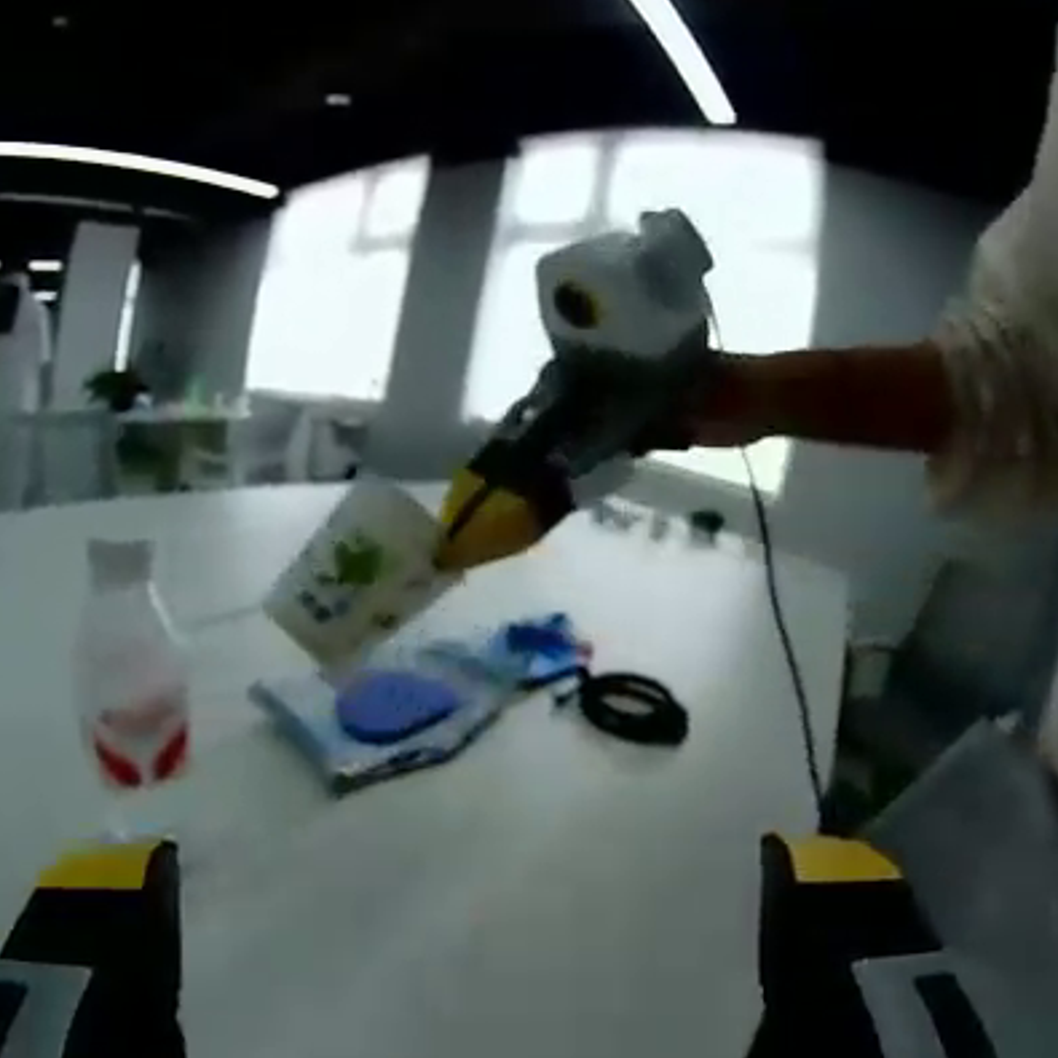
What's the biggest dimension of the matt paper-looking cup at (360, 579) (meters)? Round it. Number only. 0.08
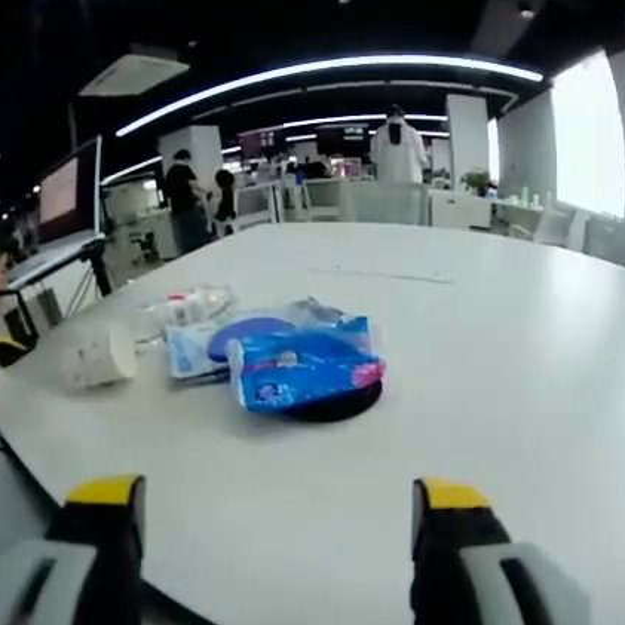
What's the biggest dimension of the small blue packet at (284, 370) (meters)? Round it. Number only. 0.13
